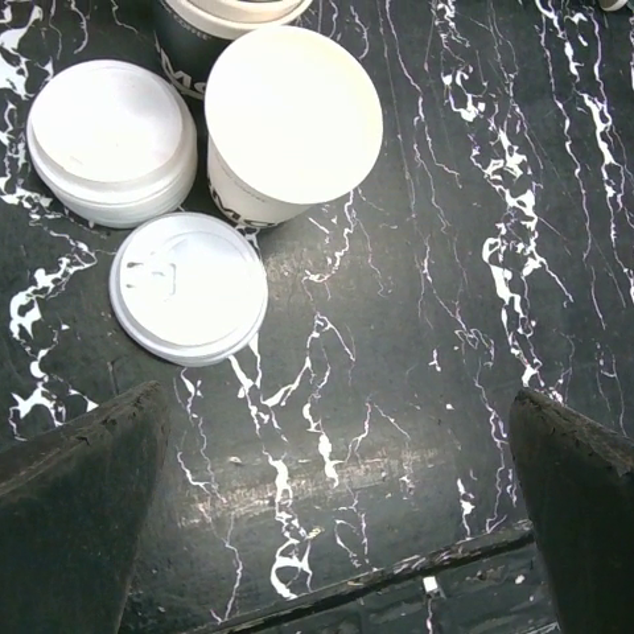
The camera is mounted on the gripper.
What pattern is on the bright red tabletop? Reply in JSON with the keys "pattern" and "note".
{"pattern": "white marble-like veins", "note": "The tabletop is black, not bright red."}
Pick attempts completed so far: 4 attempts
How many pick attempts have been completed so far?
4 attempts
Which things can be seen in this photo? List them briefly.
Cups, white lids, a dark marbled surface, gripper fingers
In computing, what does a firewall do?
A firewall monitors network traffic and blocks connections that its rules do not allow.
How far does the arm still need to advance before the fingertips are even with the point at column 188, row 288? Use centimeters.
14.7 cm
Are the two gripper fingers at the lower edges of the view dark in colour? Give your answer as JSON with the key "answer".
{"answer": "yes"}
